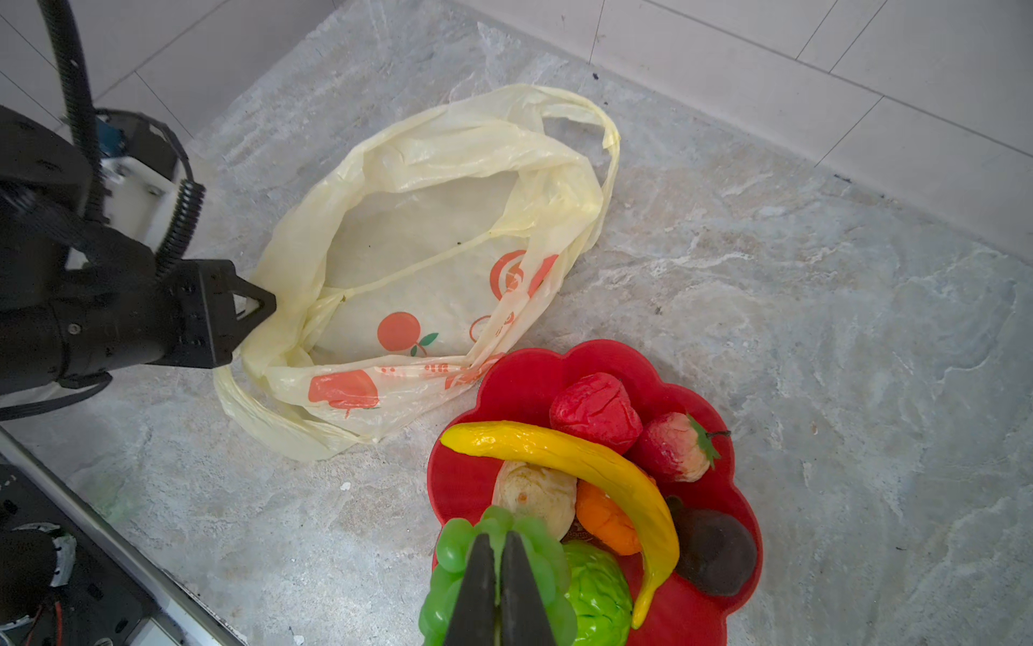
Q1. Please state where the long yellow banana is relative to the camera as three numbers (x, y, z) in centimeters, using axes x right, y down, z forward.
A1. (5.4, 8.0, 25.6)

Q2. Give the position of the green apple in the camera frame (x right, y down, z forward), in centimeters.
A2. (6.7, 16.1, 24.8)

